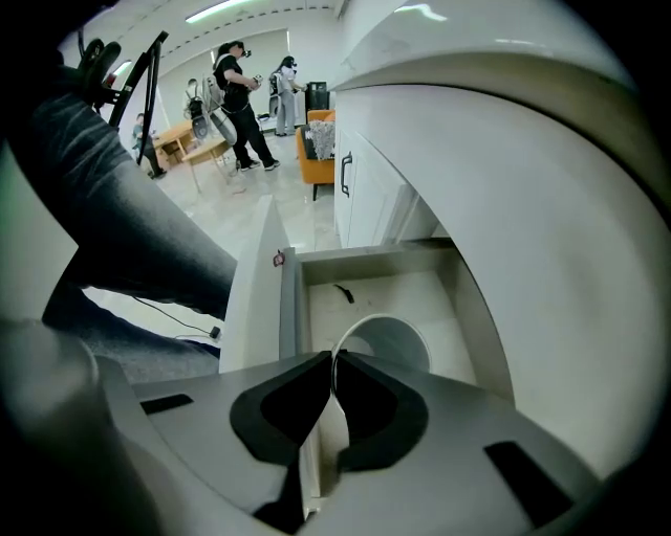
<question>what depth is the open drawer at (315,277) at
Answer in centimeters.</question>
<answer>around 21.0 cm</answer>
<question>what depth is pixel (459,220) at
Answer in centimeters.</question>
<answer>around 8.4 cm</answer>
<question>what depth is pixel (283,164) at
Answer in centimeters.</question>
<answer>around 157.5 cm</answer>
